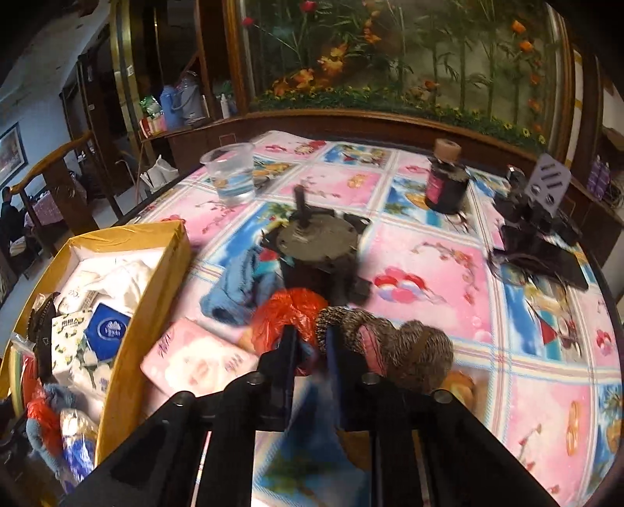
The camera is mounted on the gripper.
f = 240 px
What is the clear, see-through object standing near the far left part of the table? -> A plastic container
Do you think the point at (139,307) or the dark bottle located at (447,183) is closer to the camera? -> The point at (139,307).
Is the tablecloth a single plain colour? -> No, it is covered in colourful printed pictures.
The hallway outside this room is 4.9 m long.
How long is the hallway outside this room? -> 4.9 m
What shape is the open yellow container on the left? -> It is a rectangular box.
